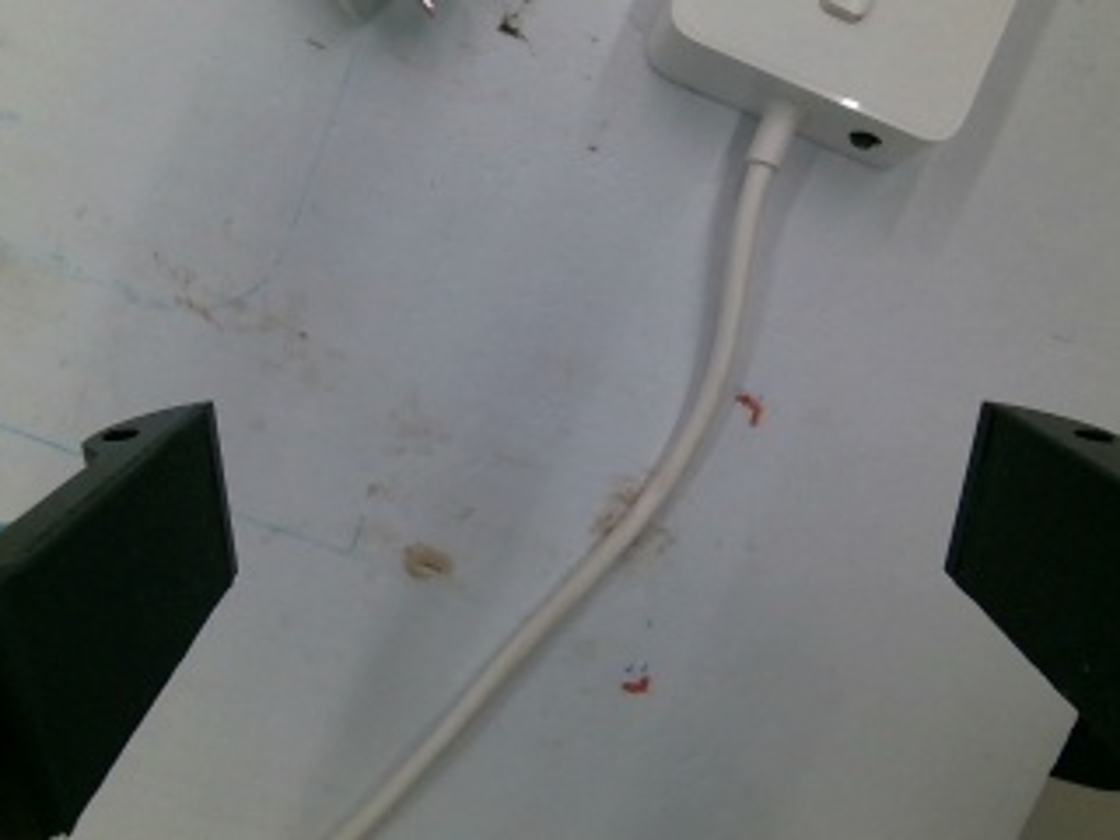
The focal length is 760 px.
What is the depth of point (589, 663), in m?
0.246
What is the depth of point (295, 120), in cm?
22.5
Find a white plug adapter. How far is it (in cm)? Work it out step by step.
Position in the image: (880, 61)
Edge pixels: (687, 84), (978, 84)
Apparent size = 978 - 687 = 291 px
Real size ≈ 7.6 cm
Depth = focal length * real size / apparent size = 760 * 7.6 / 291 = 19.8 cm
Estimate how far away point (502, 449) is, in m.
0.237
